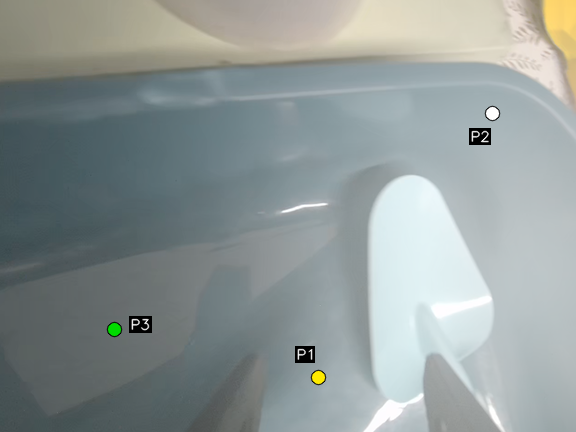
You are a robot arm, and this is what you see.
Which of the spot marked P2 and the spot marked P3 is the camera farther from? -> The spot marked P3
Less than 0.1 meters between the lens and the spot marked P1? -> No
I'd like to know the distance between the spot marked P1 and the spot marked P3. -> Approximately 0.080 meters
